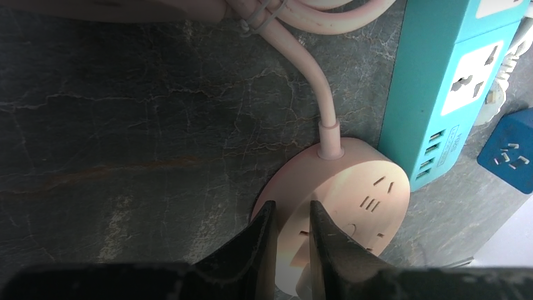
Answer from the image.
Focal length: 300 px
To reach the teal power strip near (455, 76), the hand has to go right.
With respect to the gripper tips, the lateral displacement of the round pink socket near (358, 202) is 0.036 m to the right.
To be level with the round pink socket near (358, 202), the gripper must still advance 0.009 m.
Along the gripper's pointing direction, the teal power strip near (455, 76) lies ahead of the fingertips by 0.044 m.
